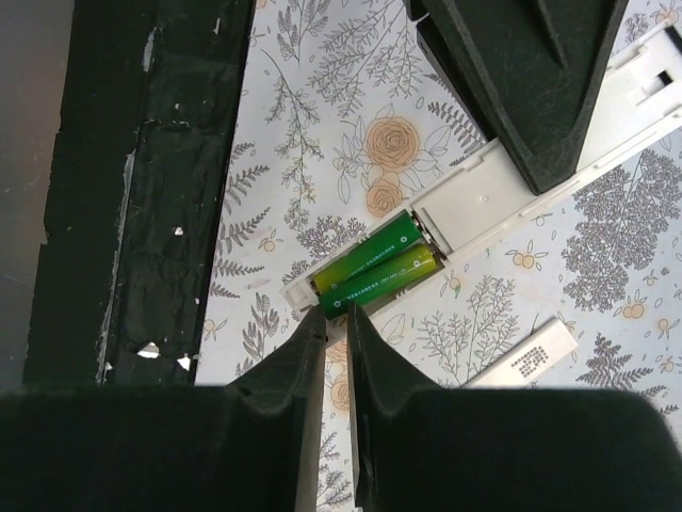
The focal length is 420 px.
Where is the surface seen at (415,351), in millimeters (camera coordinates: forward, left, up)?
(314, -55, -68)

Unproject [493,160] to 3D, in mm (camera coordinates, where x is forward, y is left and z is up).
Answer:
(134, -49, 32)

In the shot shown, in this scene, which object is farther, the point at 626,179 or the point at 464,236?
the point at 626,179

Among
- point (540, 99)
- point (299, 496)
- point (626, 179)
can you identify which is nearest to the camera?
point (299, 496)

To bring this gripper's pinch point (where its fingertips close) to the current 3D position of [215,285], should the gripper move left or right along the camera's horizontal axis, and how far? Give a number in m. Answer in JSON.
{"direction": "left", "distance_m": 0.090}

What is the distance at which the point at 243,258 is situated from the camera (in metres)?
0.304

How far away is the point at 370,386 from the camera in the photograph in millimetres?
79

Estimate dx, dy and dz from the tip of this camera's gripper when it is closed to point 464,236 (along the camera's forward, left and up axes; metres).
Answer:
(-0.009, -0.042, 0.027)

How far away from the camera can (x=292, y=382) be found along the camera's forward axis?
0.267 feet

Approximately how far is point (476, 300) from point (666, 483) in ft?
0.966

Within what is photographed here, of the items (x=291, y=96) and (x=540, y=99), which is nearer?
(x=540, y=99)

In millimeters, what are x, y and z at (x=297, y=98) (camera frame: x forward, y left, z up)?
(300, 31, 116)

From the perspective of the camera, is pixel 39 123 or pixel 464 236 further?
pixel 39 123

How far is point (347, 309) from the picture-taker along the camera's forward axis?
0.142 metres

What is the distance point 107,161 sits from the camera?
0.973 ft

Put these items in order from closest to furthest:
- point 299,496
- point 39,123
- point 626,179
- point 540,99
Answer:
1. point 299,496
2. point 540,99
3. point 39,123
4. point 626,179

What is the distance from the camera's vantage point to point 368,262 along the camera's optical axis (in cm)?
14.8

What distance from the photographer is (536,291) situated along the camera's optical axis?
31.5 cm

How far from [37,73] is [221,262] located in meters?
0.184

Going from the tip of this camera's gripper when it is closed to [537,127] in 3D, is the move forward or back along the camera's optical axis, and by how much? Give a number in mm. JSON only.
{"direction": "back", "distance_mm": 25}

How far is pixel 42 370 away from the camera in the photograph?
0.302 metres

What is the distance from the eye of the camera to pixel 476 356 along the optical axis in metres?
0.316

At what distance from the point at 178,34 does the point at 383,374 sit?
306 millimetres

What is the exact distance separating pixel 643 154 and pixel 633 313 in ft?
0.397

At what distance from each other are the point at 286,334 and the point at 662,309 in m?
0.290

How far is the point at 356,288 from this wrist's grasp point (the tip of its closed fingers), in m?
0.011

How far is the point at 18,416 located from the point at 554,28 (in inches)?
5.66
